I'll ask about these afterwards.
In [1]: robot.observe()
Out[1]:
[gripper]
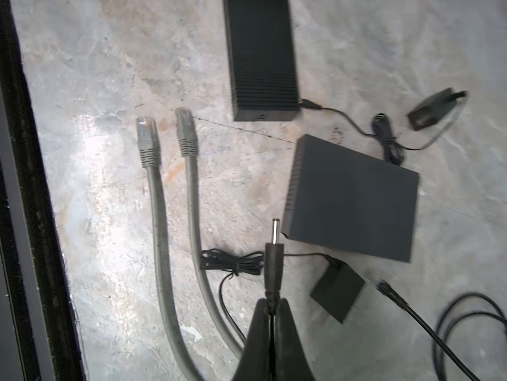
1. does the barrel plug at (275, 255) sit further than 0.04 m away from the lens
Yes.
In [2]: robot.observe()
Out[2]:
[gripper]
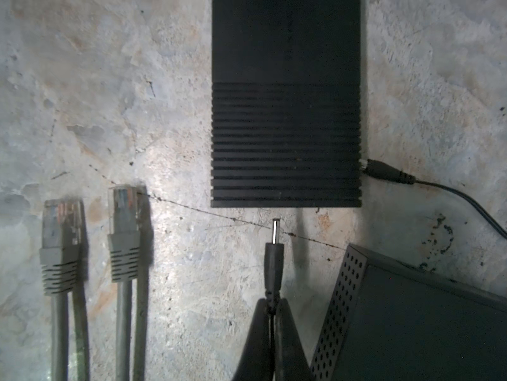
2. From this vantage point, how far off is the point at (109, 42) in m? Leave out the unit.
0.121
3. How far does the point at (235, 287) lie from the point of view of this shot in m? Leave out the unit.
0.120
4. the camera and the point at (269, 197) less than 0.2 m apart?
Yes.
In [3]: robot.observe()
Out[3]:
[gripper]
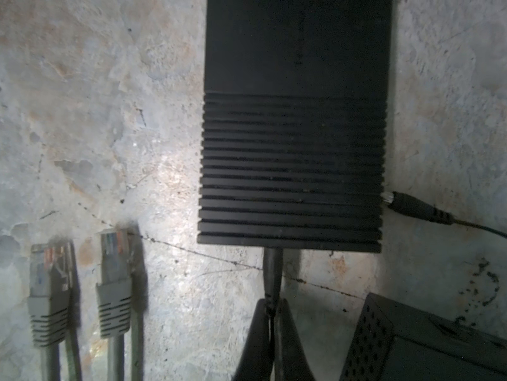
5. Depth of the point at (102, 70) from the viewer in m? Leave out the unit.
0.110
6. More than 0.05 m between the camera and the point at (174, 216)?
Yes.
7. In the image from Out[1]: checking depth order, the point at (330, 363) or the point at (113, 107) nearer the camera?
point at (113, 107)
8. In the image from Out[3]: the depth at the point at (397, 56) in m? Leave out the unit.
0.093
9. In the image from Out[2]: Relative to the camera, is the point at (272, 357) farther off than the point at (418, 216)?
No.
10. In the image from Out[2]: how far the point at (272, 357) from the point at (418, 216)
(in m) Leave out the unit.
0.104
